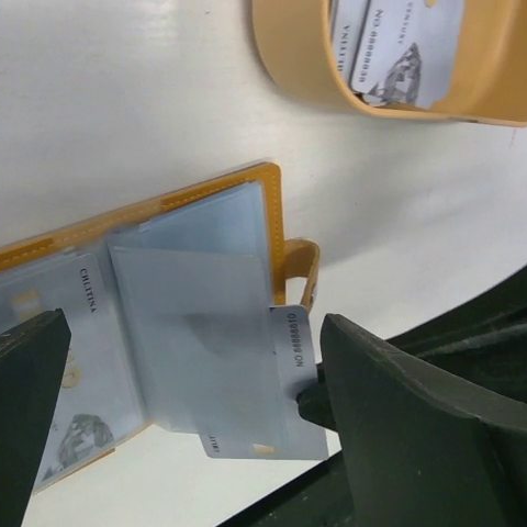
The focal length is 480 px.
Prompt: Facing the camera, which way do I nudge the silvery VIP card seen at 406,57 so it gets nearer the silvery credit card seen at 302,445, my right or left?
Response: right

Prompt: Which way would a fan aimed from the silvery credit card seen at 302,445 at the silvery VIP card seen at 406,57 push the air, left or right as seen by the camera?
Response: right

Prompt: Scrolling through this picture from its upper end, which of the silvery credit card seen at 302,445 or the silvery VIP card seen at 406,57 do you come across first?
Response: the silvery VIP card

